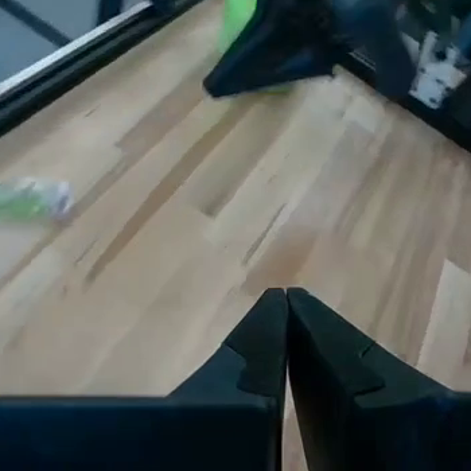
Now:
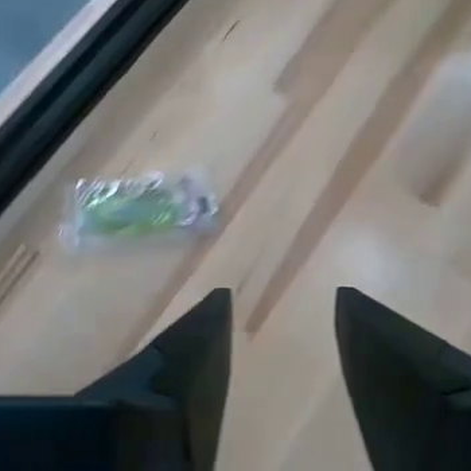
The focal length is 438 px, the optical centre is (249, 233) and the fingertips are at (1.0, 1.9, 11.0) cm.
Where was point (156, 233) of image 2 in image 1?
[26, 216]
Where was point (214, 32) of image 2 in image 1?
[80, 111]
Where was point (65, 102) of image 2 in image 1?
out of view
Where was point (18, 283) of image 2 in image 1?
out of view
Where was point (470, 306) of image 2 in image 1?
[232, 274]
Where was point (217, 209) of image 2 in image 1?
[71, 208]
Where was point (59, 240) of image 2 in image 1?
out of view
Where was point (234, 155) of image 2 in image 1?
[86, 179]
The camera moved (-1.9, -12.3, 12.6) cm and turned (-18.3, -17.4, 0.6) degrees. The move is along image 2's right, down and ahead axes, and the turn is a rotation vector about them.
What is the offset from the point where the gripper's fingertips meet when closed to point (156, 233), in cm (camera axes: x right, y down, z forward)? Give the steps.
Same point in image 1: (26, 216)
Lens distortion: small
Without the rotation = (26, 216) rotated by (18.3, 17.4, -0.6) degrees = (167, 79)
Disparity in y = 79 - 233 = -154 px
Pixels from centre = 79 - 233 = -154 px
Depth = (focal length * move down - pixels from centre * move ahead) / disparity = (438 * (-12.3) - (-154) * 12.6) / (-154) = (-5387.4 - (-1940.4)) / (-154) = -3447 / (-154) = 22.4 cm
Right of the camera = (x - centre x) * depth / focal length = (156 - 249) * 22.4 / 438 = -4.8 cm
Down from the camera = (y - centre y) * depth / focal length = (233 - 233) * 22.4 / 438 = 0.0 cm
Offset = (right, down, depth) - fingertips = (-4.8, 0.0, 22.4) - (1.0, 1.9, 11.0) = (-5.8, -1.9, 11.4) cm
Between the fingers? no
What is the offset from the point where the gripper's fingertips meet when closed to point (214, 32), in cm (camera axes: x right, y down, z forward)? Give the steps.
Same point in image 1: (80, 111)
Lens distortion: small
Without the rotation = (80, 111) rotated by (18.3, 17.4, -0.6) degrees = (206, -44)
Disparity in y = -44 - 32 = -76 px
Pixels from centre = -44 - 233 = -277 px
Depth = (focal length * move down - pixels from centre * move ahead) / disparity = (438 * (-12.3) - (-277) * 12.6) / (-76) = (-5387.4 - (-3490.2)) / (-76) = -1897.2 / (-76) = 25.0 cm
Right of the camera = (x - centre x) * depth / focal length = (214 - 249) * 25.0 / 438 = -2.0 cm
Down from the camera = (y - centre y) * depth / focal length = (32 - 233) * 25.0 / 438 = -11.5 cm
Offset = (right, down, depth) - fingertips = (-2.0, -11.5, 25.0) - (1.0, 1.9, 11.0) = (-3.0, -13.4, 14.0) cm
Between the fingers? no
